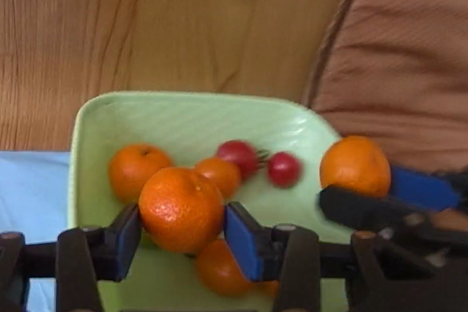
Would the tangerine at pixel [182, 208] need a longer hook than the red fruit at pixel [285, 168] to pull it in to the camera? No
Moving sideways at a steady speed, the brown cushion at pixel [426, 43] would exit the picture quickest by heading which way, left or right? Right
To put a marker next to the tangerine at pixel [182, 208] on the side farthest from the red fruit at pixel [285, 168], should it go on the right or left of the tangerine at pixel [182, 208] in the photo? Left
Suppose each object is pasted where the other one was. Is the red fruit at pixel [285, 168] now to the left or right of the tangerine at pixel [182, 208]? Left
